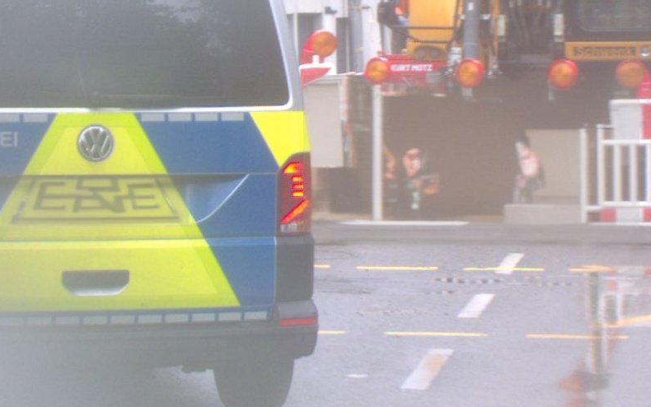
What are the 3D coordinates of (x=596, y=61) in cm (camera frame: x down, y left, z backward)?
(-129, -246, -2579)

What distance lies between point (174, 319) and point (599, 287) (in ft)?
24.5

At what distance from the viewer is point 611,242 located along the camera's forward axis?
2068 cm

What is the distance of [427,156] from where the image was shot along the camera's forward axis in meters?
21.5

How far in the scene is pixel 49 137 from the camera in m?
10.1

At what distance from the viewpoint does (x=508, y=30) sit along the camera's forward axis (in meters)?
23.2

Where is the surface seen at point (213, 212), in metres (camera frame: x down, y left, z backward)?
(0.03, 0.41, -10.20)

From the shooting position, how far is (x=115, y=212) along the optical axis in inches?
398

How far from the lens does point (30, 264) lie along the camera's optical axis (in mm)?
10104

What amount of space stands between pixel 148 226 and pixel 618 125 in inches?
577

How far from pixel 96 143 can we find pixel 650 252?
430 inches

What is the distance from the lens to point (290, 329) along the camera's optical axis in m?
10.3

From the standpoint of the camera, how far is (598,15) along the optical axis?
25.2 metres

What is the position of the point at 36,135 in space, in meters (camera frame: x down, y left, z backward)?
(-0.24, 1.03, -10.02)

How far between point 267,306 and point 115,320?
58cm

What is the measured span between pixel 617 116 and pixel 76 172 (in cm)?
1485

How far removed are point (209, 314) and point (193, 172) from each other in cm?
52

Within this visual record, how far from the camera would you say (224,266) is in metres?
10.1
